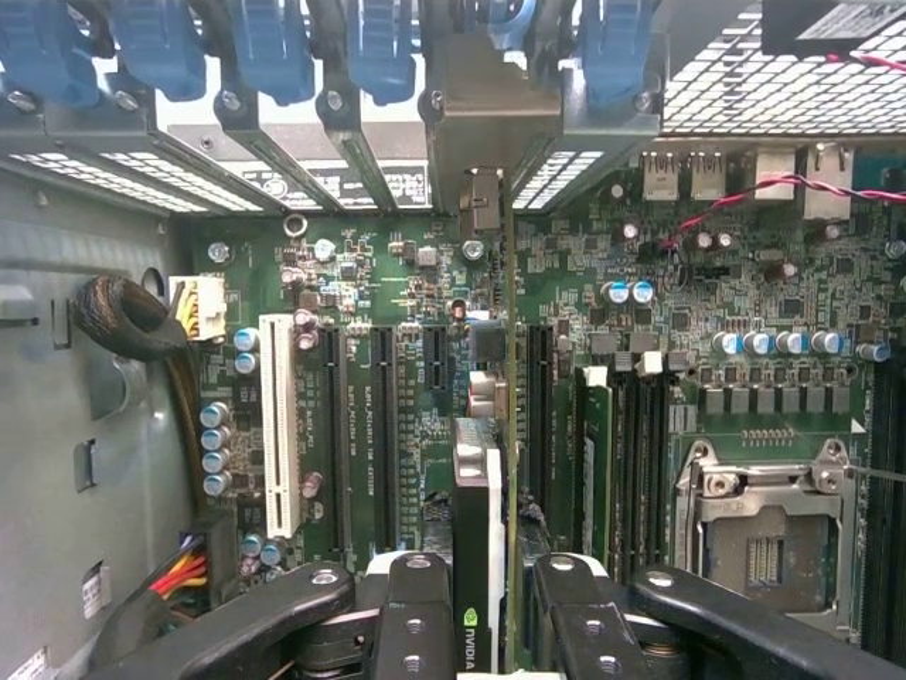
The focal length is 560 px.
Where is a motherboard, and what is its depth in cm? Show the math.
Location: (697, 378)
Edges: (199, 355), (873, 416)
Apparent span = sqrt((873 - 199)^2 + (416 - 355)^2) = 677 px
True span: about 27.6 cm
Depth = focal length * true span / apparent span = 560 * 27.6 / 677 = 22.8 cm
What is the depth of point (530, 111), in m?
0.111
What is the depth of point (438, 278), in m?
0.221
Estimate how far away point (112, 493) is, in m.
0.177
